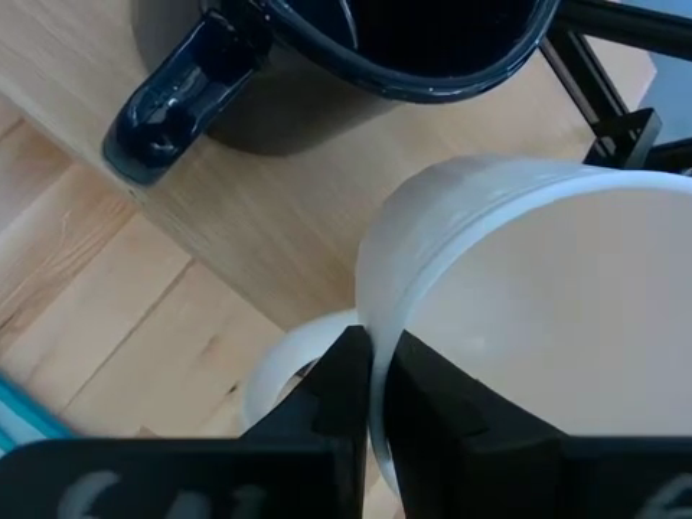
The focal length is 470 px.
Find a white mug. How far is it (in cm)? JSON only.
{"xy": [584, 278], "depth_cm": 12.8}
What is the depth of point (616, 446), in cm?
3.4
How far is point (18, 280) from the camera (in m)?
0.257
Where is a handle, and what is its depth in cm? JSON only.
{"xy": [173, 105], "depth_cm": 9.4}
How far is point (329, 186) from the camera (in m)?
0.183
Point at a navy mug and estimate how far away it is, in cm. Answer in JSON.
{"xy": [286, 69], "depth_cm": 9.4}
